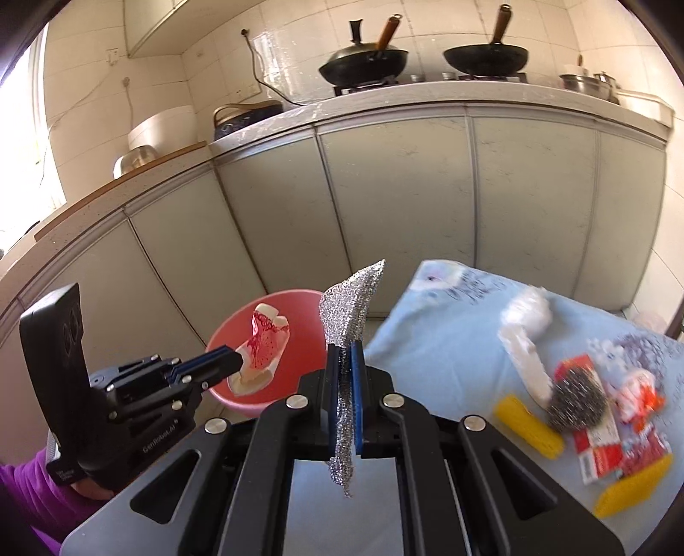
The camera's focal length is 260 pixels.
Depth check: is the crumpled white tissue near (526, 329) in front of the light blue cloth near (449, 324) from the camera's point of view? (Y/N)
Y
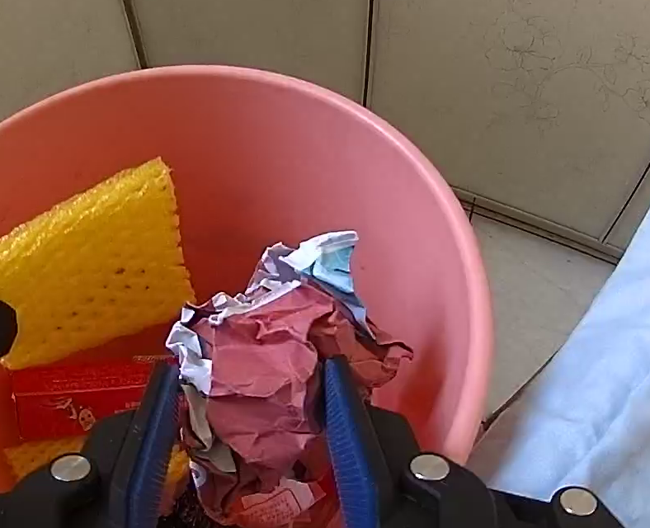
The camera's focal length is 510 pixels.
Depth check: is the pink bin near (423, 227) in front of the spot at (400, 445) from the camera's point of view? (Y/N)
N
